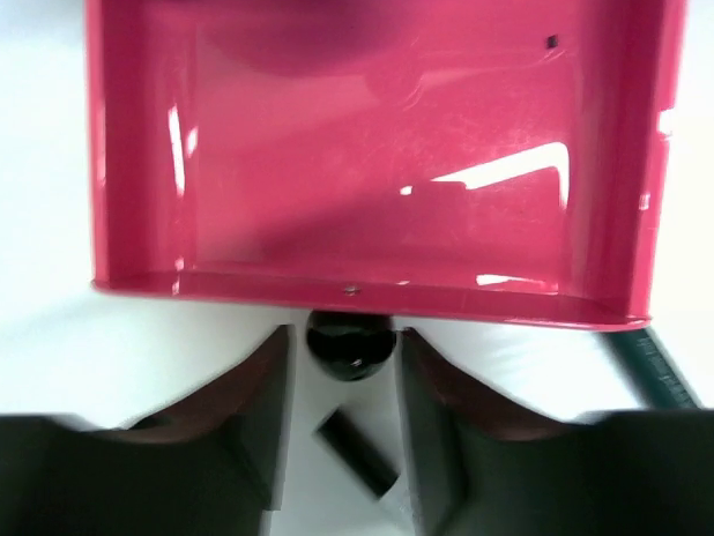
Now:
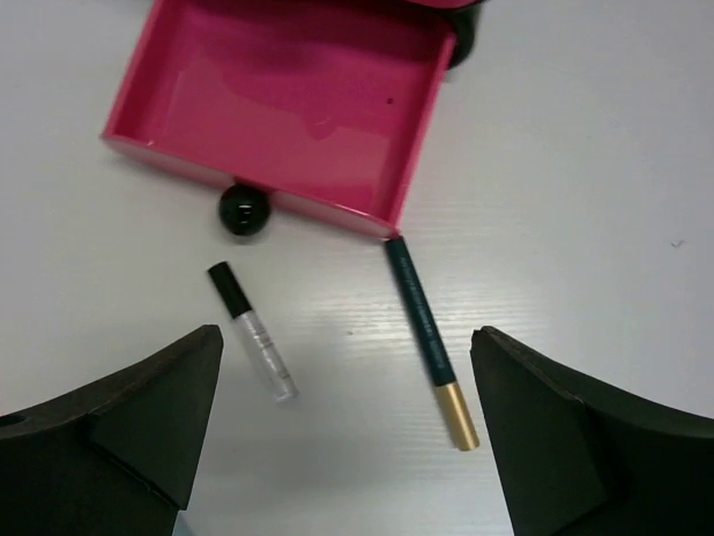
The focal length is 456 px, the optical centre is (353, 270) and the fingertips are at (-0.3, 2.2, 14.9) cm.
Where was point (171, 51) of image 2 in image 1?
[149, 88]
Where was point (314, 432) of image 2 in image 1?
out of view
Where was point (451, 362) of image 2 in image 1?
out of view
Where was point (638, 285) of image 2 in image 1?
out of view
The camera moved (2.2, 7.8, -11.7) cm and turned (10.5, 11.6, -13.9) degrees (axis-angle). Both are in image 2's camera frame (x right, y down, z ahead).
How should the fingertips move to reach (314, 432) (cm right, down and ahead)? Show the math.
Match in image 1: out of view, so can't triangulate
Depth ≈ 26.4 cm
Right of the camera = (x − centre x) × depth / focal length = (314 − 353) × 26.4 / 456 = -2.3 cm
Down from the camera = (y − centre y) × depth / focal length = (432 − 270) × 26.4 / 456 = 9.4 cm
From the fingertips = (right, down, depth) − fingertips = (-2.3, 9.4, 26.4) − (-0.3, 2.2, 14.9) = (-2.0, 7.2, 11.5) cm
Would closing now pinch that exact spot? no
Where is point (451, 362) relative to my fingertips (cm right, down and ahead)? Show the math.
Match in image 1: out of view, so can't triangulate
Depth ≈ 27.6 cm
Right of the camera = (x − centre x) × depth / focal length = (451 − 353) × 27.6 / 456 = 5.9 cm
Down from the camera = (y − centre y) × depth / focal length = (362 − 270) × 27.6 / 456 = 5.6 cm
From the fingertips = (right, down, depth) − fingertips = (5.9, 5.6, 27.6) − (-0.3, 2.2, 14.9) = (6.2, 3.4, 12.7) cm
Would closing now pinch that exact spot? no
